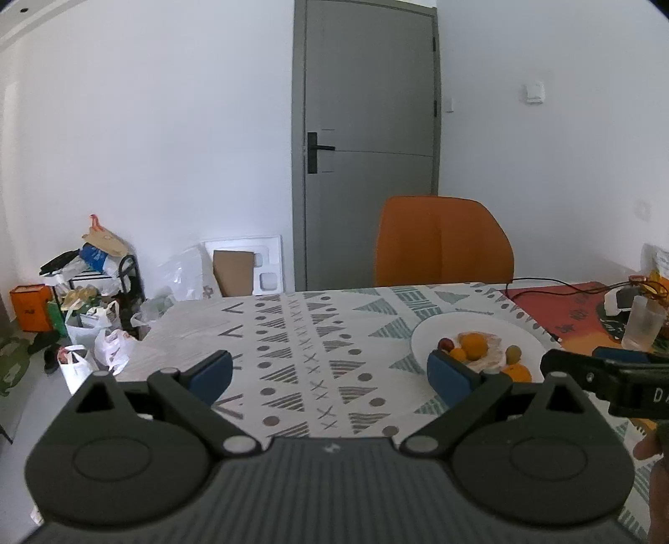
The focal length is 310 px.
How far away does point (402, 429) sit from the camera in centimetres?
31.0

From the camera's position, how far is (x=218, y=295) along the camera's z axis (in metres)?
1.68

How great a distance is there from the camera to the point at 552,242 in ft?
3.14

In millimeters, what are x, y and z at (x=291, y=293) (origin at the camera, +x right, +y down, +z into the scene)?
(-83, 27, 623)

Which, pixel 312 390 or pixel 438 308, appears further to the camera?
pixel 438 308

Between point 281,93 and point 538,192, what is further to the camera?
point 281,93

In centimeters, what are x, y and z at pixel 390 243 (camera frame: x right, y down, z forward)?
(15.8, -9.9, 83.6)

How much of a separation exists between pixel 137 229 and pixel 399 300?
1.70 meters

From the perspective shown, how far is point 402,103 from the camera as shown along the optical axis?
1.60 m

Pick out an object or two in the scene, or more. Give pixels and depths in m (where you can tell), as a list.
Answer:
- fruits (473, 345): 0.401 m
- patterned tablecloth (293, 343): 0.461 m
- plate (422, 339): 0.423 m
- grey door (368, 168): 1.721 m
- orange chair (443, 243): 0.926 m
- plastic cup (642, 322)

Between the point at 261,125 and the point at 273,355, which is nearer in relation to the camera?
the point at 273,355

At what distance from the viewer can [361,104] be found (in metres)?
1.57

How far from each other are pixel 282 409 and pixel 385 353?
173 millimetres

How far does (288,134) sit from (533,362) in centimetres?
161.7

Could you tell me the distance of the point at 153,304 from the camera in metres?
1.54

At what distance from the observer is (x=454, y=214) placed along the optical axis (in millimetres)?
924

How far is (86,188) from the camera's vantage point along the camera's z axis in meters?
1.45

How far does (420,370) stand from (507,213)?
1.13 meters
